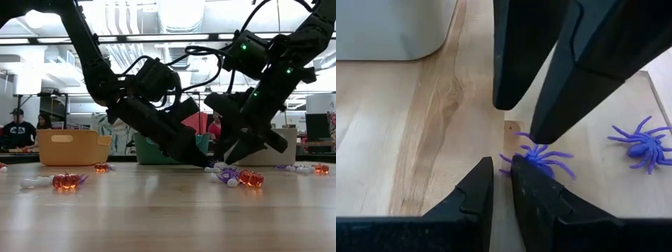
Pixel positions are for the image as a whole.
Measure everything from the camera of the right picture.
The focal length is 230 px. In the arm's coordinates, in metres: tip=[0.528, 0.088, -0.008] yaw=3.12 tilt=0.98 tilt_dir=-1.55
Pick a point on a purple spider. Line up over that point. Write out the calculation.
Purple spider: at (540, 159)
Where the gripper would land: (503, 170)
Offset right in the picture ~ 0.018 m
Offset up in the picture ~ 0.005 m
Picture right, in the arm's axes = (cos(yaw), sin(yaw)) = (cos(3.12), sin(3.12)) = (-1.000, 0.022)
Picture up, in the arm's axes = (-sin(yaw), cos(yaw)) = (-0.022, -1.000)
Move = offset right * picture right + offset up * picture up = 0.018 * (-1.000, 0.022) + 0.005 * (-0.022, -1.000) = (-0.018, -0.005) m
Target = tip + move = (0.528, 0.088) + (-0.018, -0.005) = (0.510, 0.083) m
Length of the move = sqrt((-0.018)**2 + (-0.005)**2) = 0.019 m
Lined up before the move (within 0.02 m)? 0.019 < 0.02, so yes
